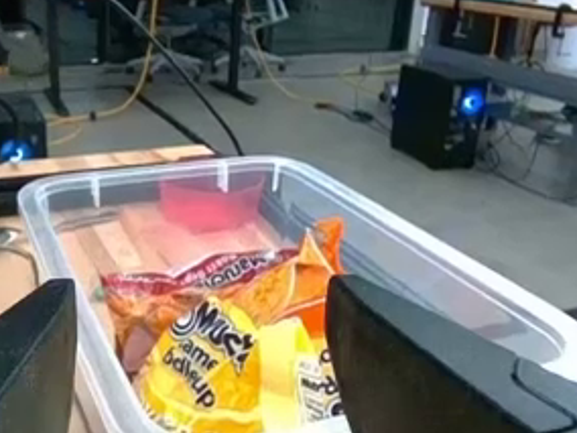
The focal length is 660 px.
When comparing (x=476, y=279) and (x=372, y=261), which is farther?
(x=372, y=261)

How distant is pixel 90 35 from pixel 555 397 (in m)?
4.84

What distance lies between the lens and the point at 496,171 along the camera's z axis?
11.819 ft

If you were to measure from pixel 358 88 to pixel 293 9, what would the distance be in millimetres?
788

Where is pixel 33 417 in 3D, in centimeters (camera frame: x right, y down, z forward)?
(-3.1, 2.4, 7.6)

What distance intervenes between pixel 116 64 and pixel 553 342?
4.73 metres

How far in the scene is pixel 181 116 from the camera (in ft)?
12.62

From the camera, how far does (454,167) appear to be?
360.7 cm

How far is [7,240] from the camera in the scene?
0.61 meters

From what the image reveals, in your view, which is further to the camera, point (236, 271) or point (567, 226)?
point (567, 226)

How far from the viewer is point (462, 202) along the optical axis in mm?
3203

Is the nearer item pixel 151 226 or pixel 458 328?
pixel 458 328

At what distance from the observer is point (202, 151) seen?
901mm

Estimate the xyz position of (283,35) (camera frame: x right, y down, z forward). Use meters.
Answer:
(-0.056, -1.385, 5.148)

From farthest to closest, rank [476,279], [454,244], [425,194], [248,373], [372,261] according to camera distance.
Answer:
[425,194], [454,244], [372,261], [476,279], [248,373]

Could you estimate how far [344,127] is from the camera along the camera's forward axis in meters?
4.17

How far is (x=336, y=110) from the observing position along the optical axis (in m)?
4.51

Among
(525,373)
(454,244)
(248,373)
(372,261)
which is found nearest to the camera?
(525,373)

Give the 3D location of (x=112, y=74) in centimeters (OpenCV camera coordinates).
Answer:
(-125.9, -102.5, 461.5)

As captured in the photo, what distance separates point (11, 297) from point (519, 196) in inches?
121.17

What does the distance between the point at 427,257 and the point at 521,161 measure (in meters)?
3.41

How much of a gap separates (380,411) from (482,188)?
341.3 cm

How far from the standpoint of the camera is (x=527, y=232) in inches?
116.37
